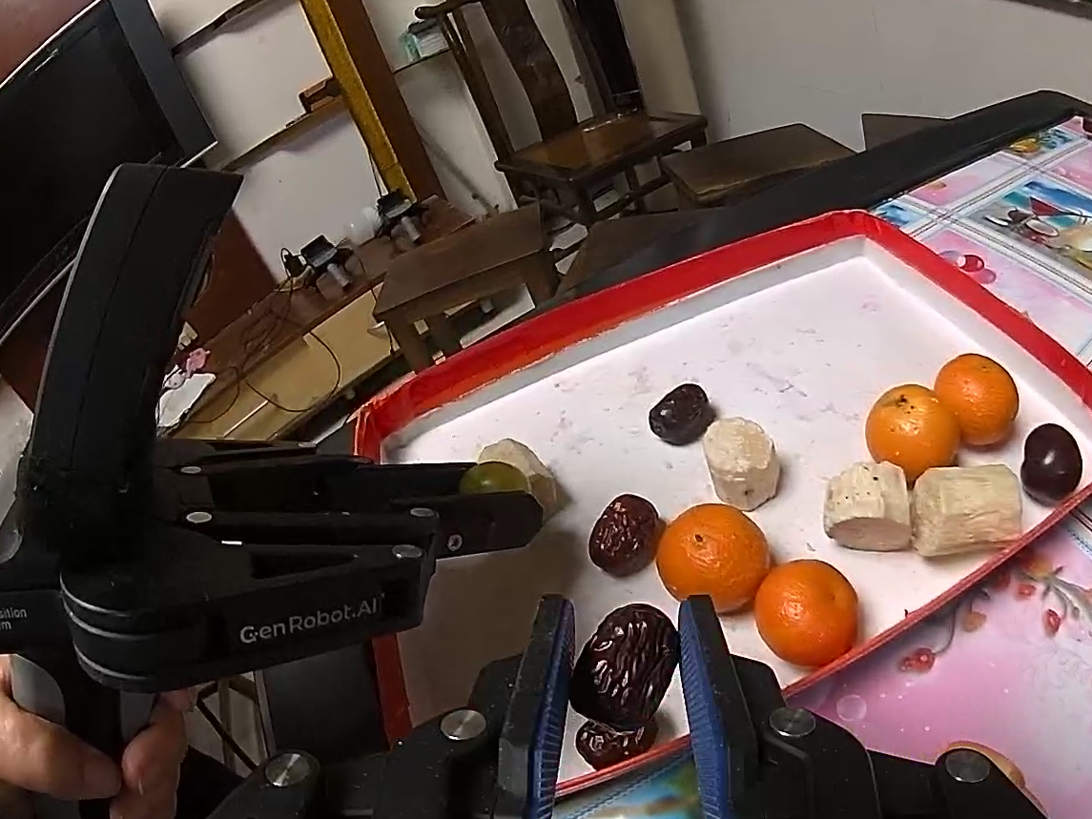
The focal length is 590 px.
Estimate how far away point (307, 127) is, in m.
1.458
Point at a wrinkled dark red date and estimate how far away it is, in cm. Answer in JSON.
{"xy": [624, 539], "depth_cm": 20.5}
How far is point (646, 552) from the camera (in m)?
0.209
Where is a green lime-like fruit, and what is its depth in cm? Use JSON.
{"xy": [486, 470], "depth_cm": 19.9}
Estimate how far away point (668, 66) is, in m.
1.618
